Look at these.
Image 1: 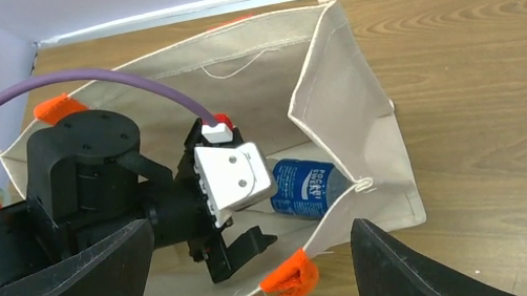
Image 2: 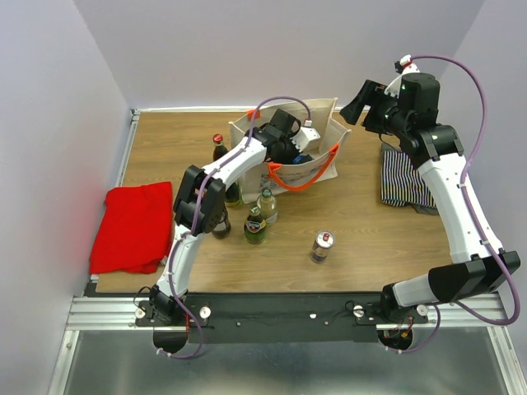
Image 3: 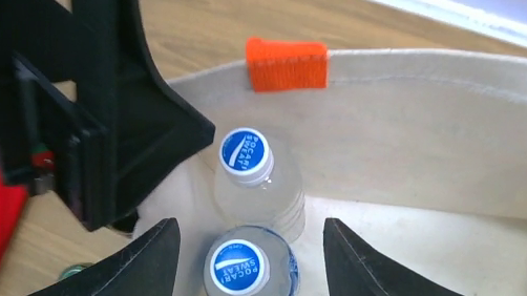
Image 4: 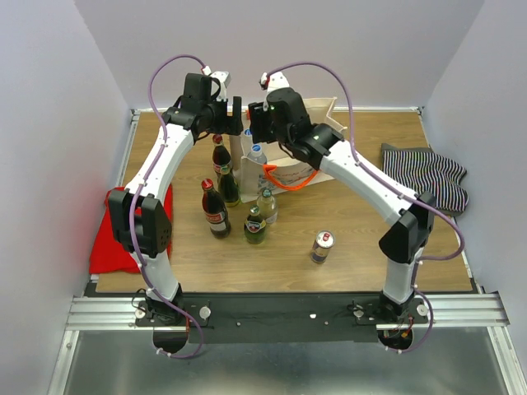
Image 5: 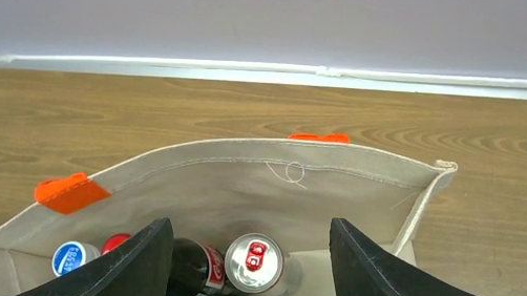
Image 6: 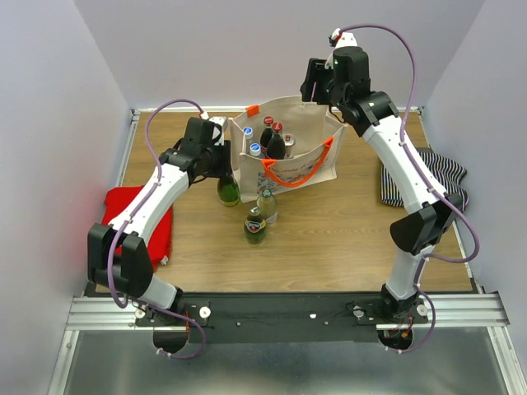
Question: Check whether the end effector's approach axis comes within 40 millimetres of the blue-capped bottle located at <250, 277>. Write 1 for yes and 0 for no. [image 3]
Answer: 0

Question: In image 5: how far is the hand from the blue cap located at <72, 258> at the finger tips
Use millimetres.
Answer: 221 millimetres

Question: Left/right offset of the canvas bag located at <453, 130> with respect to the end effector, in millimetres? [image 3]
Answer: 123 millimetres to the right

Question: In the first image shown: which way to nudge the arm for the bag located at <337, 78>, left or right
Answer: Right

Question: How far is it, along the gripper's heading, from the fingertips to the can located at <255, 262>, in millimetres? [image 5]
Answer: 92 millimetres

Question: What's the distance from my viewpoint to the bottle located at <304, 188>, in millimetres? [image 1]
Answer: 445 millimetres

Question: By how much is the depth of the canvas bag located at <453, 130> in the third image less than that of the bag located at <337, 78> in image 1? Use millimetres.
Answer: 47 millimetres

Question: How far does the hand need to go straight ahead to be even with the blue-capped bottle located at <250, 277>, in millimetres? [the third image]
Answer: 16 millimetres

